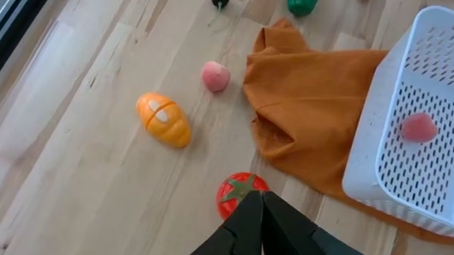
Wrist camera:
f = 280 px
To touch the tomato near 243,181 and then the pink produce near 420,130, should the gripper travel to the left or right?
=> right
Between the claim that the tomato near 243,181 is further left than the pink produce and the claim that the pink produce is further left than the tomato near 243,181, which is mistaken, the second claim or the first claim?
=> the second claim
